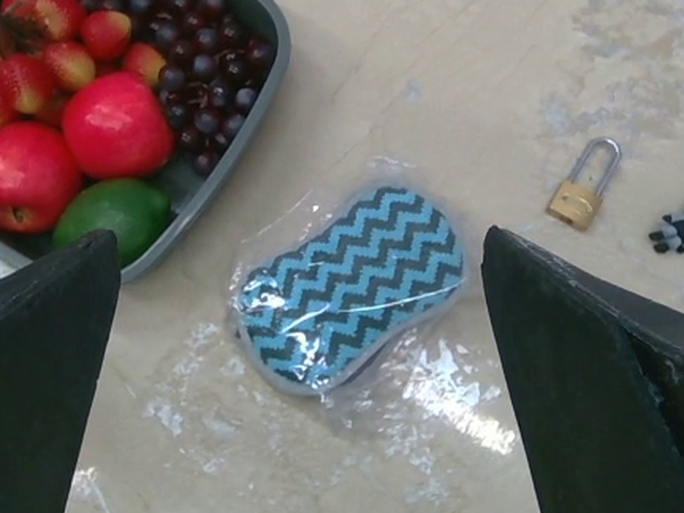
Q: Planning a pinch grasp: is the brass padlock at pixel [575, 201] narrower than the 5 cm finger gap?
a. Yes
b. No
A: a.
Q: How long is it, the blue zigzag pouch at pixel [382, 269]?
a. 31.8 cm
b. 147.1 cm
c. 68.4 cm
d. 14.8 cm
A: d.
Q: Tell me the distance from the camera to the lime at pixel [125, 206].
a. 40.5 cm
b. 25.3 cm
c. 9.8 cm
d. 15.8 cm
A: a.
